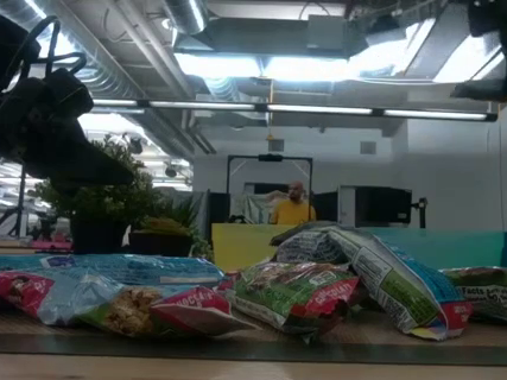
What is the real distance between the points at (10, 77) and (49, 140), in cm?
10.6
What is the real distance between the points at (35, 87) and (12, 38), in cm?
11.8
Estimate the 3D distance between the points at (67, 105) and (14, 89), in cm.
9.7
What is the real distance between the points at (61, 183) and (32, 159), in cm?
3.5
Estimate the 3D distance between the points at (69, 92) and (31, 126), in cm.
7.0
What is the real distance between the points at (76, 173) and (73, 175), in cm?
0.7
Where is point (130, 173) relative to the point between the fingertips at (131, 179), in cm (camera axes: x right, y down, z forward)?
0.1, -0.6, -0.5
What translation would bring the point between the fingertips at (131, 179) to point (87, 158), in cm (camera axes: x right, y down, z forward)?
-3.6, -2.0, -2.1
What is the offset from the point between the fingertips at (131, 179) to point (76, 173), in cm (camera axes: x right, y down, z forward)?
-4.1, -0.3, -3.2
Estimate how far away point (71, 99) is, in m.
0.421
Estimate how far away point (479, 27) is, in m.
0.551
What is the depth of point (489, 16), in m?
0.522
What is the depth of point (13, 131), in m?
0.318
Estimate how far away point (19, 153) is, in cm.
37.8
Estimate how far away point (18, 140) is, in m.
0.326
